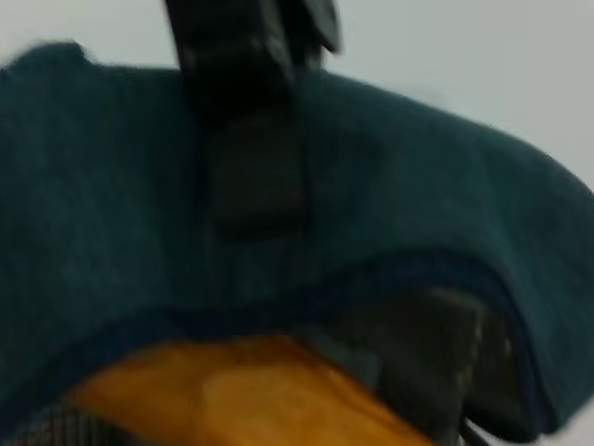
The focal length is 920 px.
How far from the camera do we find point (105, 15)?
513mm

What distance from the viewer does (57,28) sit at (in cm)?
49.6

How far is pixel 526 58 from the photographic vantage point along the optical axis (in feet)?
2.025

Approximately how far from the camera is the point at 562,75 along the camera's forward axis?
2.033ft

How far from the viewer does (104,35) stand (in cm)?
50.4

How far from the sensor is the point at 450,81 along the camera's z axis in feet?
1.892

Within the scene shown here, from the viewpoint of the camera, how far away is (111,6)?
518 millimetres

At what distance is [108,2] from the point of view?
519mm
